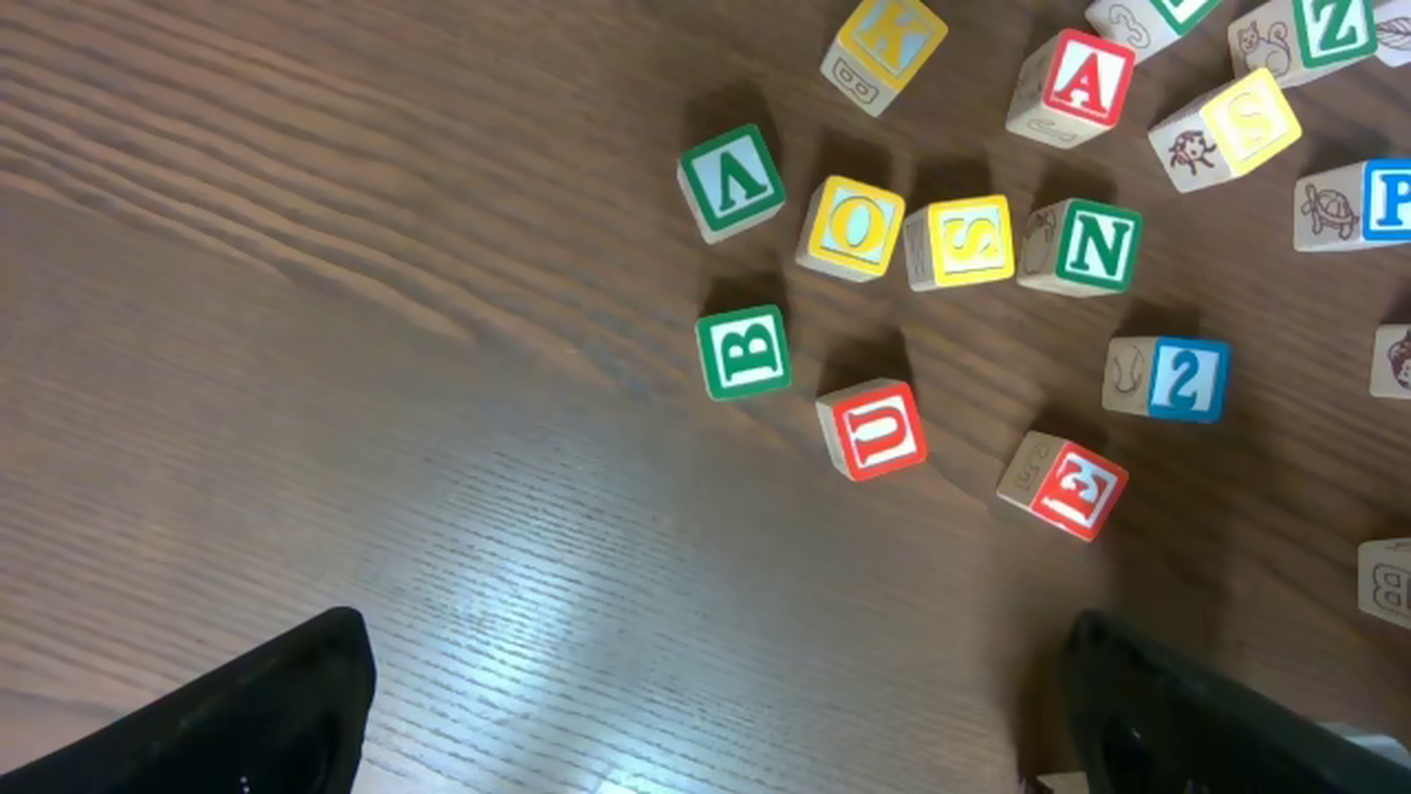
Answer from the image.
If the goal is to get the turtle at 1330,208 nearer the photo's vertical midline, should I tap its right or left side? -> right
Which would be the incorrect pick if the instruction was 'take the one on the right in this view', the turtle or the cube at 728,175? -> the cube
